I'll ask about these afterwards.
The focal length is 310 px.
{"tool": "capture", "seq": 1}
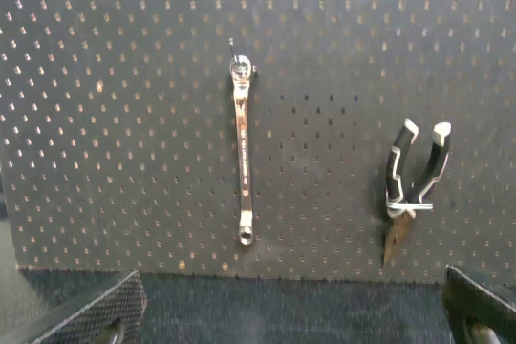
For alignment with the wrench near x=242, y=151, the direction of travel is left.
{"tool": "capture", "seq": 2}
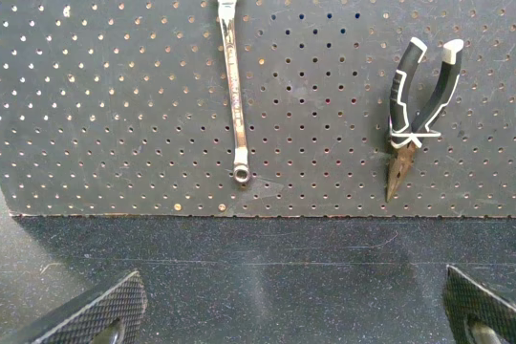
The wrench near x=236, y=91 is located 246 millimeters from the end effector's fingertips.
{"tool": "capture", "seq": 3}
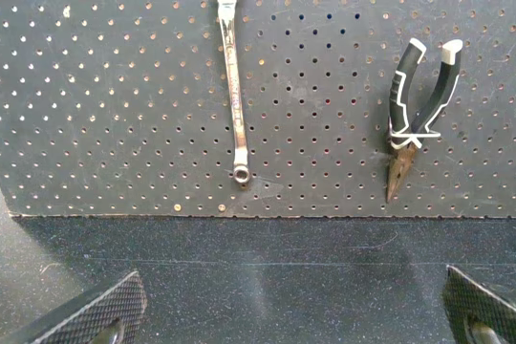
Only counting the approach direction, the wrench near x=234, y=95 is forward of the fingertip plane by 236 millimeters.
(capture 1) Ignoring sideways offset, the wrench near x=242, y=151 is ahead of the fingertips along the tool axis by 234 millimeters.
